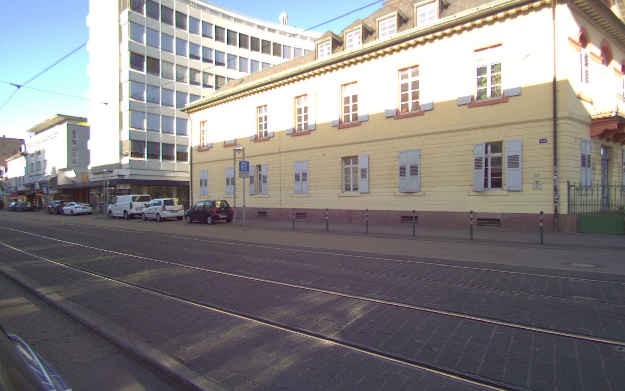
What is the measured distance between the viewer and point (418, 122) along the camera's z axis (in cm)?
1636

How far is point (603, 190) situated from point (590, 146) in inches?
91.9

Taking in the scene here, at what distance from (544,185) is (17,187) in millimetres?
89126

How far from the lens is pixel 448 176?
50.9 feet

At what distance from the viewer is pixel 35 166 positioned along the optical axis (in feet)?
197

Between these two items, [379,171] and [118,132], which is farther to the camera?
[118,132]

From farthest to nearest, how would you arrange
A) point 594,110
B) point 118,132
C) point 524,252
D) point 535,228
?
point 118,132
point 594,110
point 535,228
point 524,252

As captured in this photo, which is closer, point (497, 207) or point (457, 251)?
point (457, 251)

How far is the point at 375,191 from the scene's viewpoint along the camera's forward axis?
1783cm

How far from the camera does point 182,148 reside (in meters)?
41.5

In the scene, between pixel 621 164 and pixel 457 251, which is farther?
pixel 621 164

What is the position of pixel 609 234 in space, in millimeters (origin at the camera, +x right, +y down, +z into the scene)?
(10353, 1339, 11965)

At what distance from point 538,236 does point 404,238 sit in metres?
4.57

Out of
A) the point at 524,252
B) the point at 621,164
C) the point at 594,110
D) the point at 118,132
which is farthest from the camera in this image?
the point at 118,132

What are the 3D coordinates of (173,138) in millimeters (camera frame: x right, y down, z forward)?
(-16962, -6753, 40554)

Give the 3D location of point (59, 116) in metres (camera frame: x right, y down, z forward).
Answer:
(-39.87, -12.06, 52.02)

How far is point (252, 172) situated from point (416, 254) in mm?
16616

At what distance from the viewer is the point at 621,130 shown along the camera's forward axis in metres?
14.4

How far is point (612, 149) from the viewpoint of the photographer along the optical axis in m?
16.1

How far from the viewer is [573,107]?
13197 millimetres

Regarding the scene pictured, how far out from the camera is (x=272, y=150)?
73.8ft

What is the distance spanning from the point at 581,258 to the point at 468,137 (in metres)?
8.06

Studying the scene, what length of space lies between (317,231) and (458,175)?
682 cm
